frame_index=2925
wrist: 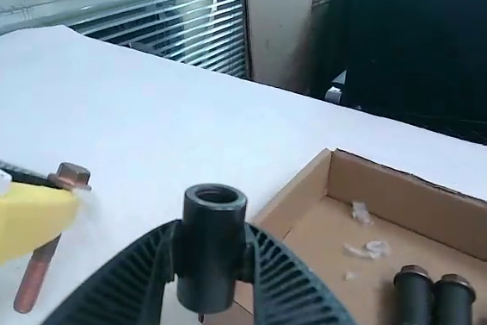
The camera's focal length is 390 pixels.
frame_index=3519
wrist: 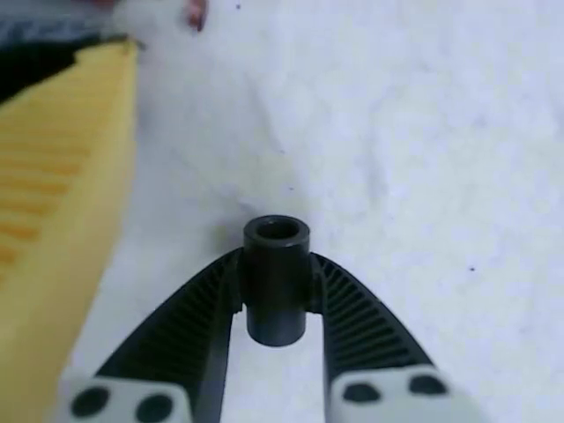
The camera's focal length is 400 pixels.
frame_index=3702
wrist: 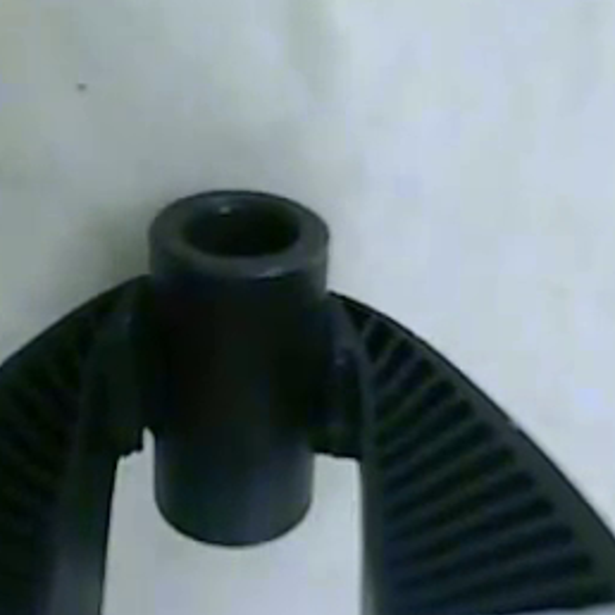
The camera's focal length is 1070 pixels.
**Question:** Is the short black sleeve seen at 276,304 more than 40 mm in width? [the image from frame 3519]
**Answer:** no

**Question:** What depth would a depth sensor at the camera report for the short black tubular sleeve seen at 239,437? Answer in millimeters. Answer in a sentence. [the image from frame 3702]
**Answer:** The depth is 119 mm.

